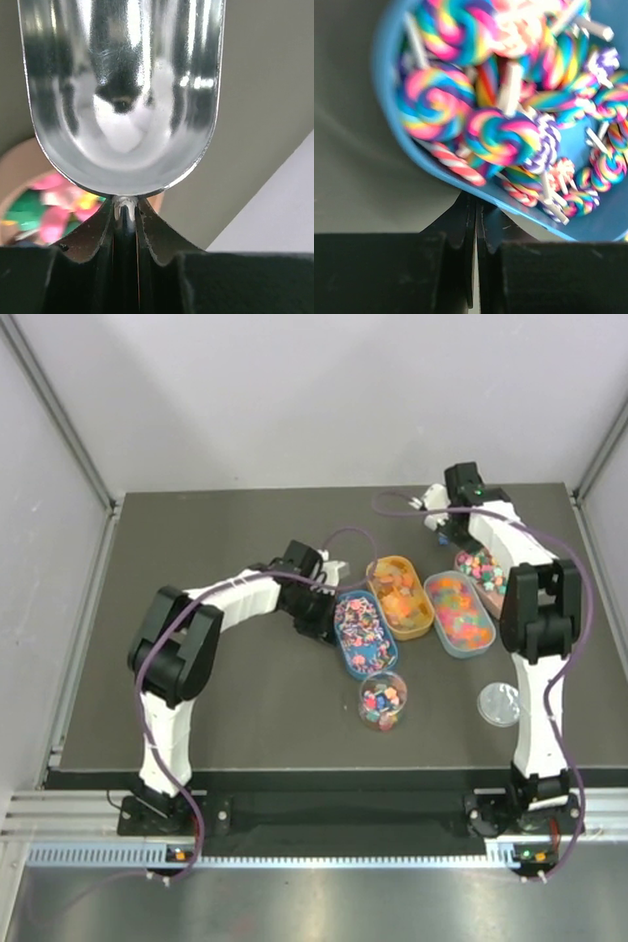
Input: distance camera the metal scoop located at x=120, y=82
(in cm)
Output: roughly 9.8 centimeters
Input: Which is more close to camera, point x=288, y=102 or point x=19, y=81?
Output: point x=19, y=81
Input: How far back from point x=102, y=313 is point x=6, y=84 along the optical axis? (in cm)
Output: roughly 7.3 centimeters
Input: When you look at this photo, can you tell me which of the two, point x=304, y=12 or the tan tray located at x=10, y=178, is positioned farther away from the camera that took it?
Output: point x=304, y=12
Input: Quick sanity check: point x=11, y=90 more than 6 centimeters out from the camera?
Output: yes
